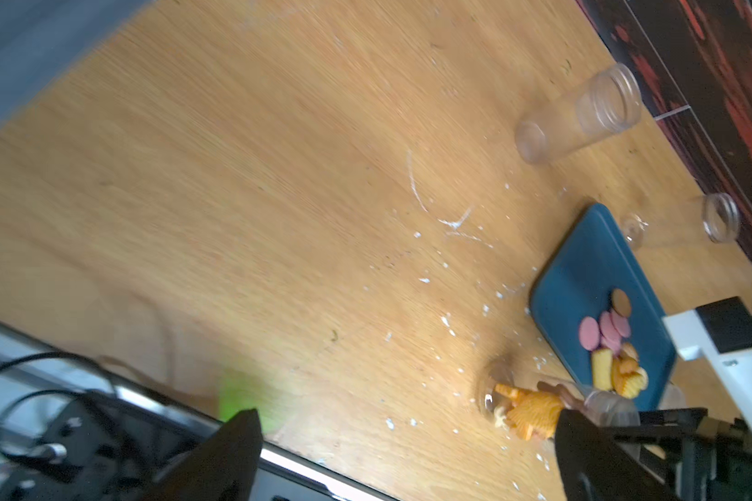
**Horizontally, is the tray located at (x=576, y=279) to the left or right of the gripper in the frame?**
right

**Hey, how would you shift the jar located at (x=537, y=409) so it ends up where the tray located at (x=576, y=279) is? Use the camera's left/right, up/down and forward/back. I need it in centimetres.**
right 12.5 cm; up 9.7 cm; forward 16.0 cm

